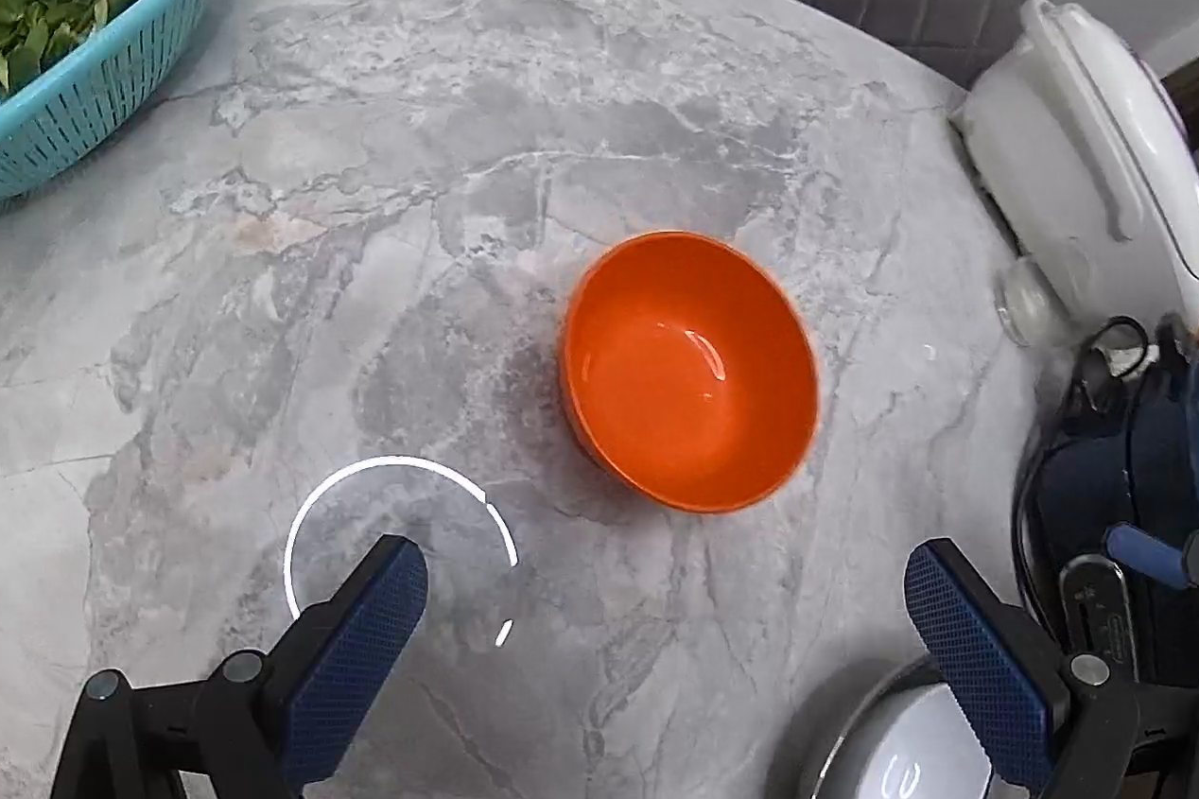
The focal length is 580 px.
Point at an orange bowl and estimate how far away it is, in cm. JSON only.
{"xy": [690, 383], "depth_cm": 25.8}
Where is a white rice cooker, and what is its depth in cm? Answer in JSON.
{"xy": [1068, 127], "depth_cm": 34.7}
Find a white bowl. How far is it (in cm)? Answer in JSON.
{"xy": [906, 789], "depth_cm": 19.7}
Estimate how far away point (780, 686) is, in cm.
25.0
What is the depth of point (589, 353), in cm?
23.5
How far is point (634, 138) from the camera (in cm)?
29.8
